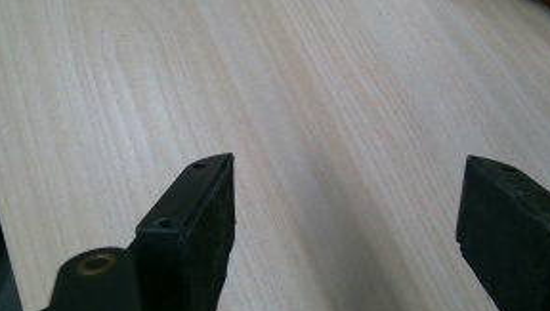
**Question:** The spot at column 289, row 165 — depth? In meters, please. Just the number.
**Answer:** 0.157

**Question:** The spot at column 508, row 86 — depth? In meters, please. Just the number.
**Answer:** 0.149

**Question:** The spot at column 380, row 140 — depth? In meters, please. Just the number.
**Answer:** 0.153

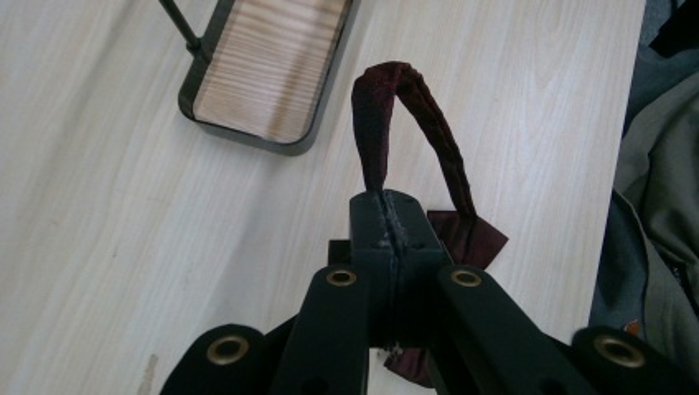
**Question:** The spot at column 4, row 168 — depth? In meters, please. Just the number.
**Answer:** 0.273

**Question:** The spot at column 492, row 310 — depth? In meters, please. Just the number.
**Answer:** 0.064

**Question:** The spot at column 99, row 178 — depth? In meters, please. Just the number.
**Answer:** 0.272

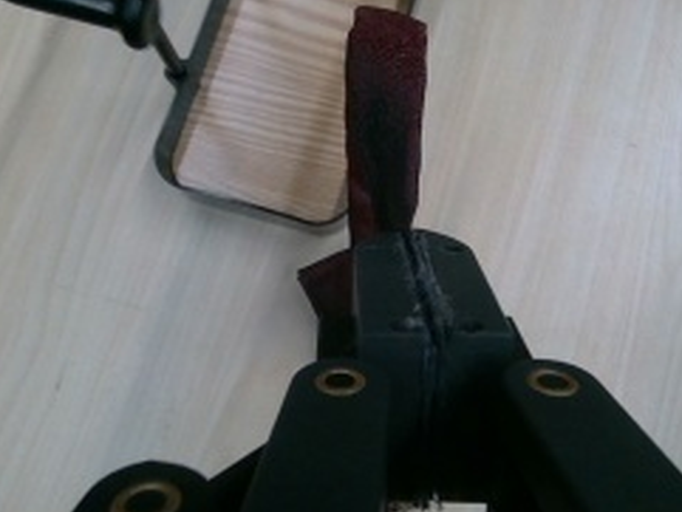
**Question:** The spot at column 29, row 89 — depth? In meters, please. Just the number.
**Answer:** 0.330

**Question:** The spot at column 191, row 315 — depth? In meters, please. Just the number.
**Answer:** 0.308

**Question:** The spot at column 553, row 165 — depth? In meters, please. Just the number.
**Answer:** 0.311

